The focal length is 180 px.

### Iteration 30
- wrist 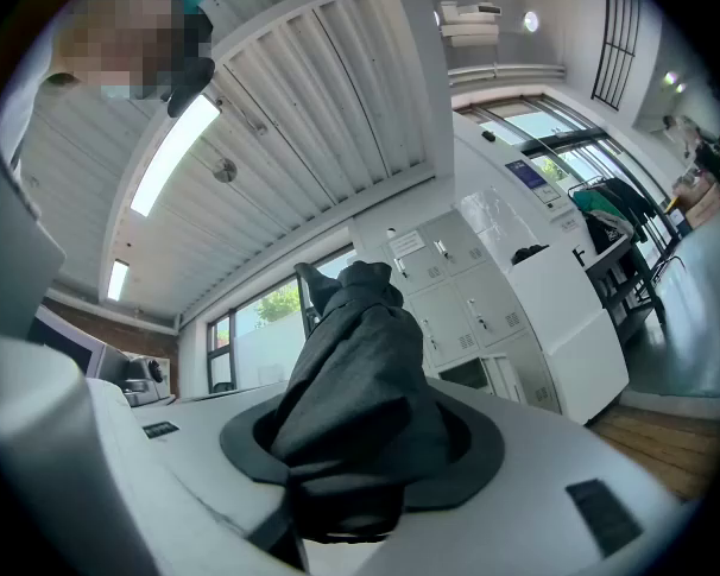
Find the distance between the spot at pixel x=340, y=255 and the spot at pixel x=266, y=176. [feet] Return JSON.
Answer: {"value_ft": 4.2}

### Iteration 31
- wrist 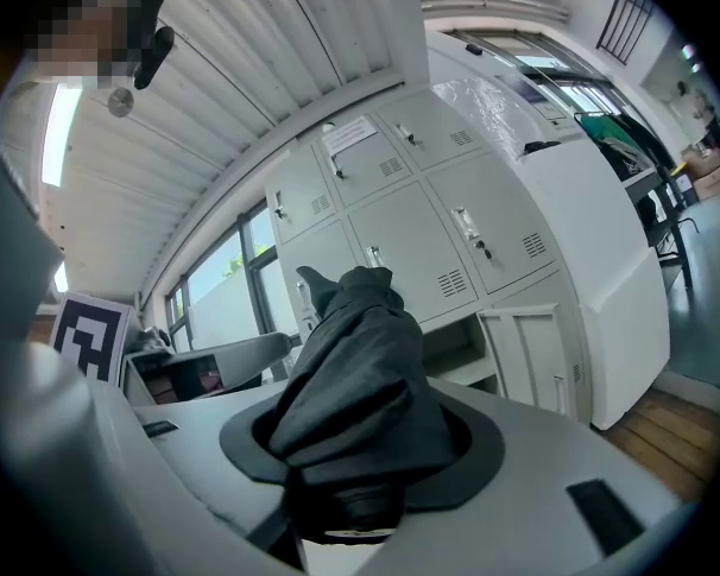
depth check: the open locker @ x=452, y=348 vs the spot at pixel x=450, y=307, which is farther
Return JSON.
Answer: {"value": "open locker @ x=452, y=348"}
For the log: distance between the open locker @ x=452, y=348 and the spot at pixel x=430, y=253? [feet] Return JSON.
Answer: {"value_ft": 1.9}
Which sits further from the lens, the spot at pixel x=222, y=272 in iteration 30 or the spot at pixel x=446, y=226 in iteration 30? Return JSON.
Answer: {"value": "spot at pixel x=222, y=272 in iteration 30"}
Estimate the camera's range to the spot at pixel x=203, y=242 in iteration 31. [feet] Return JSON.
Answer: {"value_ft": 5.9}

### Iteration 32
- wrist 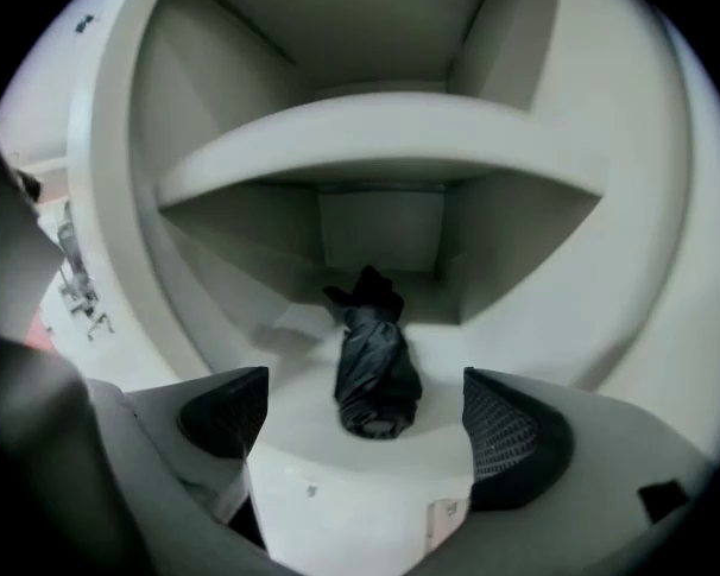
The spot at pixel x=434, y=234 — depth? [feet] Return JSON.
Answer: {"value_ft": 1.2}
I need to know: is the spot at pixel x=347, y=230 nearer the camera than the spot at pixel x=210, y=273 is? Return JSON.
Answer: {"value": false}
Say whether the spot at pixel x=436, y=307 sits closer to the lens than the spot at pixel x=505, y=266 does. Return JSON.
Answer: {"value": false}
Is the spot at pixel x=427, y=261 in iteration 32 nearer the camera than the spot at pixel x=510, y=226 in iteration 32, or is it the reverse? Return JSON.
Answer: {"value": "spot at pixel x=510, y=226 in iteration 32"}
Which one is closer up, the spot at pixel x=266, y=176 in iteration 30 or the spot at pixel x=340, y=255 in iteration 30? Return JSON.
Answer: {"value": "spot at pixel x=266, y=176 in iteration 30"}
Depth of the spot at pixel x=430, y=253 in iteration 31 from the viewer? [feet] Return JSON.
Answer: {"value_ft": 1.6}
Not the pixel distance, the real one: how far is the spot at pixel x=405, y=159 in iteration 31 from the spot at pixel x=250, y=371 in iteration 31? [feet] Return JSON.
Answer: {"value_ft": 2.3}
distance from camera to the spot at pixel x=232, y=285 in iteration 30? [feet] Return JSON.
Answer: {"value_ft": 8.0}
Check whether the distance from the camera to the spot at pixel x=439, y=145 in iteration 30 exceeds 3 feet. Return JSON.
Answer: {"value": true}
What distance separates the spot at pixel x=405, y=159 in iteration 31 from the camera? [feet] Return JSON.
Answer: {"value_ft": 1.7}
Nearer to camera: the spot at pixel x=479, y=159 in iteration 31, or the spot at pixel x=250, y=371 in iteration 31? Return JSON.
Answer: {"value": "spot at pixel x=250, y=371 in iteration 31"}
